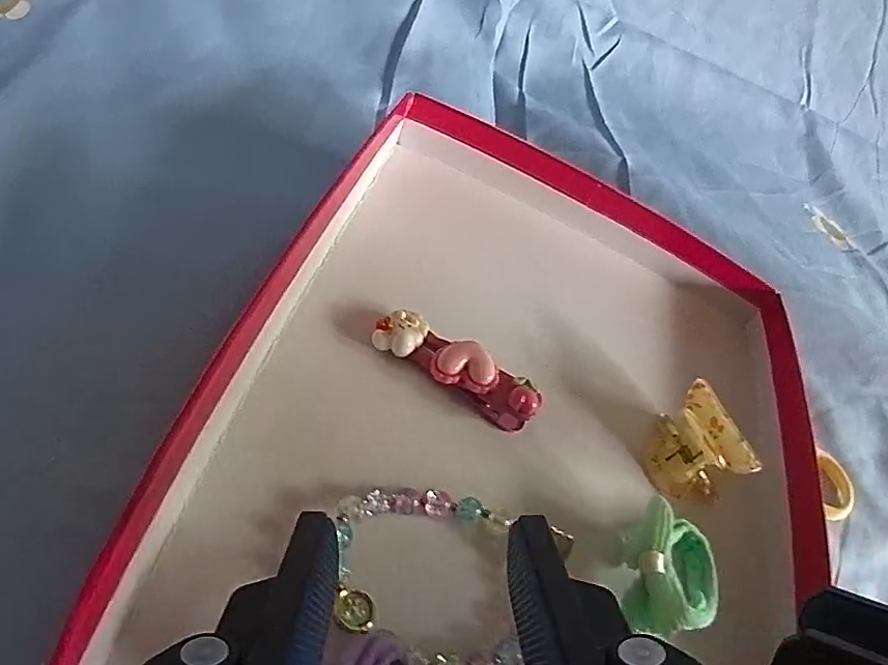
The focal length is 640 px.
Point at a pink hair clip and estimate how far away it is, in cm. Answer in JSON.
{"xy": [459, 365], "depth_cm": 20.5}
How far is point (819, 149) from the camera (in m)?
0.422
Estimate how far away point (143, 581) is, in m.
0.140
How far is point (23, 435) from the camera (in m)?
0.167
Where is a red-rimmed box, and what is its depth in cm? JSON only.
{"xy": [453, 220], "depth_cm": 26.7}
